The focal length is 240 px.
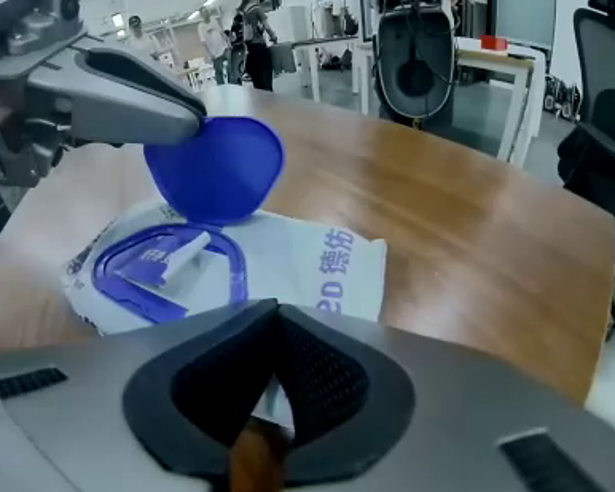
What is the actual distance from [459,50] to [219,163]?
1266mm

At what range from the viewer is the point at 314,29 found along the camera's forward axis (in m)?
3.296

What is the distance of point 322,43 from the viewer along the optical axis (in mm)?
1827

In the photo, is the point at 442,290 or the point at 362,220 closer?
the point at 442,290

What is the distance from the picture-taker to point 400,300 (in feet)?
0.471

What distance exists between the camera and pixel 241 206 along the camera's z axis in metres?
0.162

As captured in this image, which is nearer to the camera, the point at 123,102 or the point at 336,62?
the point at 123,102

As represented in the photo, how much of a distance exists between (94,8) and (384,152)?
5.207 meters

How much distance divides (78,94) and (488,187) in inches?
12.48

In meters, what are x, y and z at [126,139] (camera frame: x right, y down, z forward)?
(-0.105, -0.057, 0.107)

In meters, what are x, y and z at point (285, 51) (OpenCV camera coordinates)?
(-0.194, -2.026, 1.988)

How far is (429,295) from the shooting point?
0.467 ft

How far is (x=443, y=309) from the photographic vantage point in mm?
135

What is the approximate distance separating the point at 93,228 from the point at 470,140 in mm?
2213

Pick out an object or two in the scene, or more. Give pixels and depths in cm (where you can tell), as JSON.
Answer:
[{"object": "wet wipes pack", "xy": [313, 268]}, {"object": "lid", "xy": [215, 163], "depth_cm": 14.4}]

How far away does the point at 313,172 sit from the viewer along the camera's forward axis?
0.799 ft

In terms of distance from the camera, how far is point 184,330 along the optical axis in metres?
0.076
